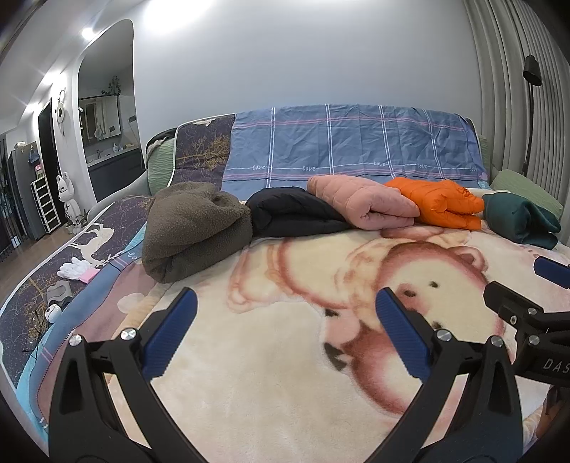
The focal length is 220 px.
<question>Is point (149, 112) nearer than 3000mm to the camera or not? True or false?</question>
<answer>true</answer>
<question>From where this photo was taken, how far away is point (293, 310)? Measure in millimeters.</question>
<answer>Roughly 302mm.</answer>
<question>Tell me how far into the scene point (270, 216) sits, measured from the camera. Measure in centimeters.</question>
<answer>46.6cm or so.</answer>
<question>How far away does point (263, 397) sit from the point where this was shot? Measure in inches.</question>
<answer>I'd estimate 7.3in.</answer>
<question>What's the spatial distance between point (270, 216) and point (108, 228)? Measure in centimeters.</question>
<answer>Close to 61.7cm.</answer>
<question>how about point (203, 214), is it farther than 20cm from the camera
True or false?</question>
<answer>true</answer>
